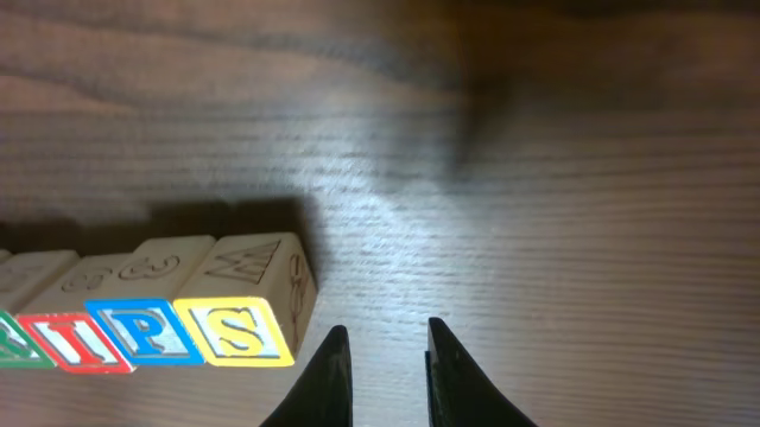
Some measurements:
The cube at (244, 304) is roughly 0.044 meters across.
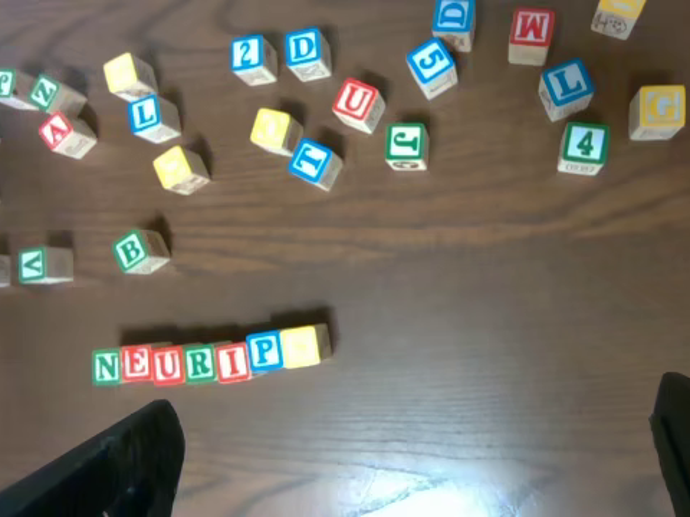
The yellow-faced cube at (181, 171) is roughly 0.038 meters across.
